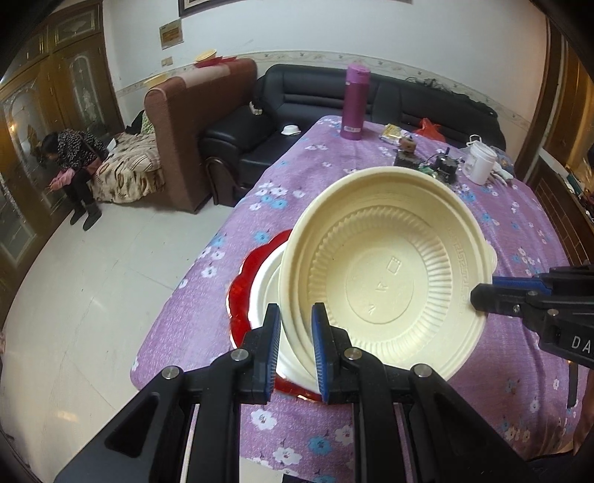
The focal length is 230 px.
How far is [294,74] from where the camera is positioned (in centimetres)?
124.6

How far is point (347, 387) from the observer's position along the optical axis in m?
0.066

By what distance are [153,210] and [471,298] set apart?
6.279 ft

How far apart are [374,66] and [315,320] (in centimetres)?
182.2

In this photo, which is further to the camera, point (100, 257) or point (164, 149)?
point (100, 257)

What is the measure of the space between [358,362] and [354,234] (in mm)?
97

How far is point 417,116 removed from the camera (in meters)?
1.147

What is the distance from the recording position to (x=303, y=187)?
40.0 cm

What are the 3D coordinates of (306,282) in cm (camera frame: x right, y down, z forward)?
(0.6, 2.0, 13.6)

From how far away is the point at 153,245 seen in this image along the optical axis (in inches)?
51.96

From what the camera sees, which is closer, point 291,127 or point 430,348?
point 430,348

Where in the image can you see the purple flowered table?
(520, 223)

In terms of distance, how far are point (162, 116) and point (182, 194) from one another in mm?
560

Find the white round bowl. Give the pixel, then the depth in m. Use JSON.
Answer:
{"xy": [269, 275], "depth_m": 0.190}

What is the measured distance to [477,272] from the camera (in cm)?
12.2

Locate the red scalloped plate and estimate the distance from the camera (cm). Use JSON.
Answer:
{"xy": [241, 290], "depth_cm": 23.2}

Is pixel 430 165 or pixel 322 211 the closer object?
pixel 322 211

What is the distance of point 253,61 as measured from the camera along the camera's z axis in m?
1.332

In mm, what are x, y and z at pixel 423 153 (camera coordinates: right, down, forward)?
(364, -275, 535)

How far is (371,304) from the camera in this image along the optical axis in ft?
0.505
